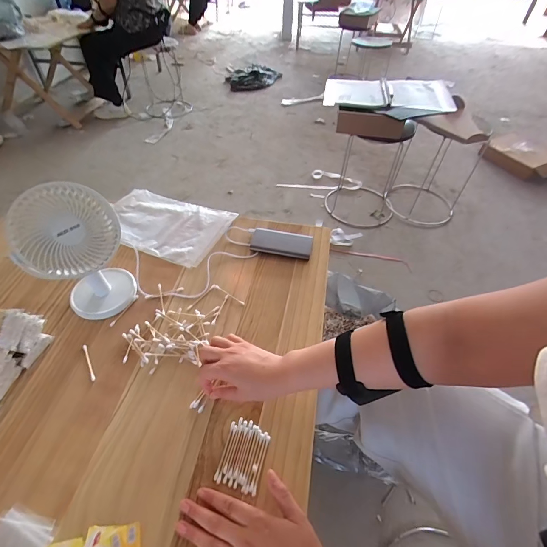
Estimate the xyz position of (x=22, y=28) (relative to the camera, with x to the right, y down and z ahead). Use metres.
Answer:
(-1.572, -1.532, 1.968)

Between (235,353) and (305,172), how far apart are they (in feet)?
5.39

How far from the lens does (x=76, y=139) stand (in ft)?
7.07

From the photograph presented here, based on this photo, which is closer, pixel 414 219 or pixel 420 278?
pixel 420 278

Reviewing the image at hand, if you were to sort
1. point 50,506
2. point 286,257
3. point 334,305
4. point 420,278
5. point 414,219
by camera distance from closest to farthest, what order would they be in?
point 50,506, point 286,257, point 334,305, point 420,278, point 414,219

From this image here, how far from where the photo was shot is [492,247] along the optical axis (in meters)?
1.45

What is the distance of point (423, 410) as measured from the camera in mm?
461

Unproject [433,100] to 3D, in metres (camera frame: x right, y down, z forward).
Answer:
(0.594, -0.643, 1.165)

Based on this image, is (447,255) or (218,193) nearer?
(447,255)

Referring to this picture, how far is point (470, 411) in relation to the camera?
44.1 centimetres

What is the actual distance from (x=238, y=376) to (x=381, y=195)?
1.49 m

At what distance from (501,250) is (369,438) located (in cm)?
134.2

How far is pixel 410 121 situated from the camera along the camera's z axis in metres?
1.15

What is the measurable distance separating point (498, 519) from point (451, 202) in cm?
154.5

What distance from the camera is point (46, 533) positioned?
36.5 centimetres

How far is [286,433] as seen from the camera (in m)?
0.45

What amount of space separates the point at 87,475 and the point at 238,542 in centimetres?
21.1

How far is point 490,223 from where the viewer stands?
1535mm

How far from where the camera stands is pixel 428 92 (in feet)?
3.90

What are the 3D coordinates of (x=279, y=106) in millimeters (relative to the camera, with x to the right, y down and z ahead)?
(51, -1388, 2611)

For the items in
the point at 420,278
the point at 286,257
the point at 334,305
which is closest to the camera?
the point at 286,257

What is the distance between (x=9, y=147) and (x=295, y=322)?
7.643 ft

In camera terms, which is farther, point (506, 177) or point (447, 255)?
point (506, 177)
